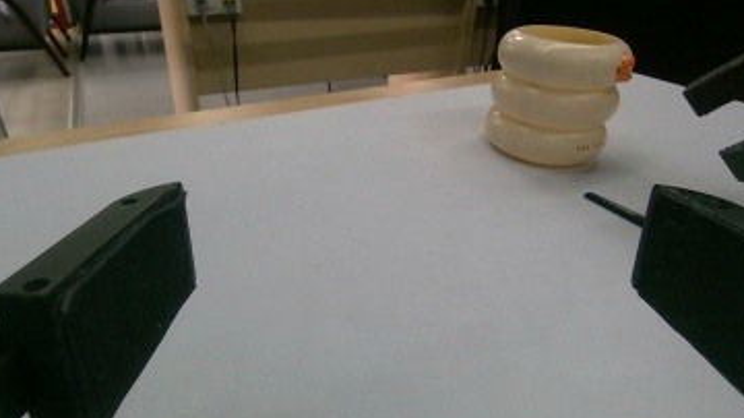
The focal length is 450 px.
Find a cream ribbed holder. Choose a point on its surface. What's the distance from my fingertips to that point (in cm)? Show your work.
Where the fingertips would meet: at (405, 202), depth ≈ 11.2 cm
Cream ribbed holder: at (565, 65), depth ≈ 33.0 cm
Ahead = object depth - fingertip depth = 33.0 - 11.2 = 21.8 cm
Right of the fingertips ≈ 13.7 cm
Down from the fingertips ≈ -9.8 cm
Distance = √(ahead² + right² + down²) = √(21.8² + 13.7² + (-9.8)²) = 27.5 cm
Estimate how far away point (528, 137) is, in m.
0.37
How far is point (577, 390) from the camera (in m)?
0.19
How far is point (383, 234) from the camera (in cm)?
28.4
